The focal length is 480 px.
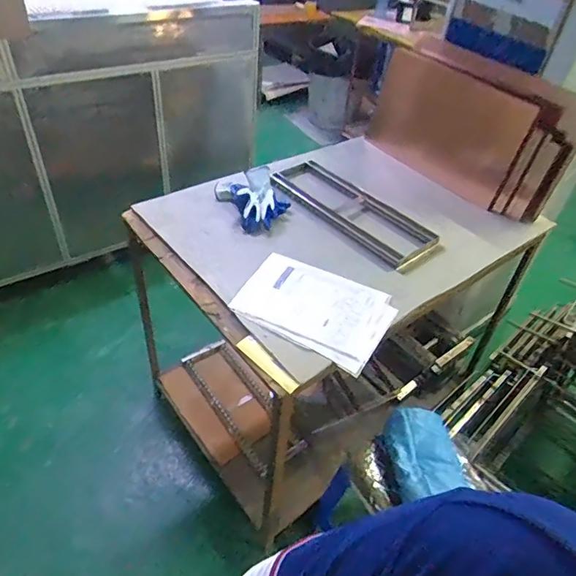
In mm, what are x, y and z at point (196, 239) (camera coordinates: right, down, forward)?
(-233, -124, 1209)

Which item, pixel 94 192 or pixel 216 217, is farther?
pixel 94 192

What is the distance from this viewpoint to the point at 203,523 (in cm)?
147.1

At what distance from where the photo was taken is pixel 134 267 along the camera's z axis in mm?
2027

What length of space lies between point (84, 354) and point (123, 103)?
0.969 m

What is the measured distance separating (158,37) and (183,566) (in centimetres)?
188.8

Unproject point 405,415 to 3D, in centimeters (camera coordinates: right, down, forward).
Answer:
(29.4, 31.9, 119.0)

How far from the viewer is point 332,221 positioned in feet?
4.123

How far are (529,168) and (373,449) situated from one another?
0.847m

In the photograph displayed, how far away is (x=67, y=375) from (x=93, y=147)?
36.92 inches

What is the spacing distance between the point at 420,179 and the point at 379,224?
34.8 cm

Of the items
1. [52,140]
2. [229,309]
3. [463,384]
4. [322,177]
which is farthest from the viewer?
[52,140]

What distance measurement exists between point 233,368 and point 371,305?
2.759ft

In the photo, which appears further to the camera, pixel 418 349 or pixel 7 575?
pixel 418 349

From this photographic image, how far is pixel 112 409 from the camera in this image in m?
1.675

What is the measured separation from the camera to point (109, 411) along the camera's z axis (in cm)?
166.7

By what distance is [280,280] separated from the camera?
1.090 meters

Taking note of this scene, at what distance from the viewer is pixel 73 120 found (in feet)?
6.238

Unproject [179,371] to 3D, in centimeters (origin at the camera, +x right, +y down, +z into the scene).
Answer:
(-38.5, 29.7, 168.8)

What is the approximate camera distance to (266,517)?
4.543 feet

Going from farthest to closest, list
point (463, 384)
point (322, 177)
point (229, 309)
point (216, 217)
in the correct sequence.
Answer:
1. point (463, 384)
2. point (322, 177)
3. point (216, 217)
4. point (229, 309)

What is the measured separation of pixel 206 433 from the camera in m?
1.567

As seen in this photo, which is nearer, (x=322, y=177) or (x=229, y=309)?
(x=229, y=309)
